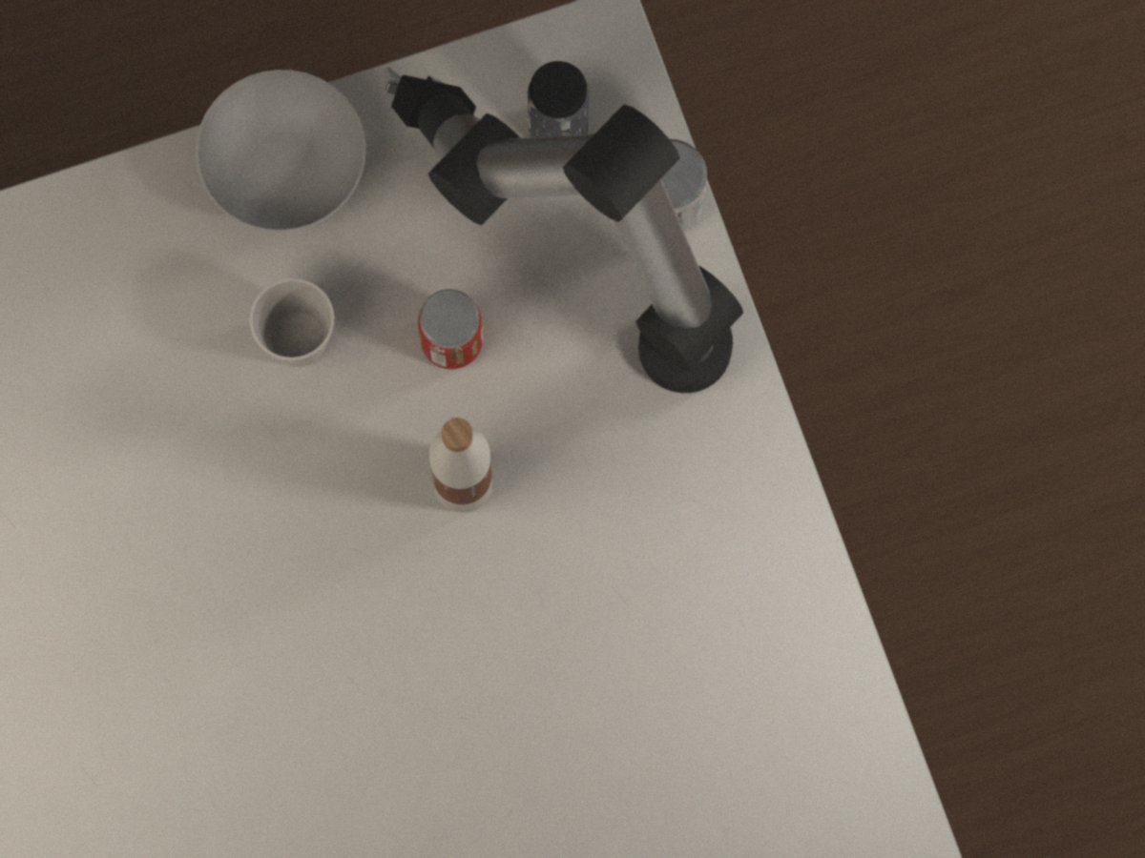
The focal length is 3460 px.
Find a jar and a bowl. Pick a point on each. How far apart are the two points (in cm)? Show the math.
Jar: at (557, 101), depth ≈ 349.7 cm
Bowl: at (281, 151), depth ≈ 362.3 cm
Offset across the image ≈ 29.3 cm
Depth offset = 362.3 − 349.7 = 12.6 cm
Total distance = √(offset across the image² + depth offset²) = √(29.3² + 12.6²) = 31.9 cm
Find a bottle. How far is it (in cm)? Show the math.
Location: (461, 466)
Edge pixels: (430, 467), (491, 462)
Size in pixels = √((491 − 430)² + (467 − 462)²) = 61 px
Physical size ≈ 6.0 cm
Depth = focal length × physical size / size in pixels = 3460 × 6.0 / 61 = 340.3 cm
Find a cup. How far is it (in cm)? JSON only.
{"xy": [292, 321], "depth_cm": 358.1}
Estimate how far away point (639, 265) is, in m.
3.315
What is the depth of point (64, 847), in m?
3.460
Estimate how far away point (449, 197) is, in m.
3.348
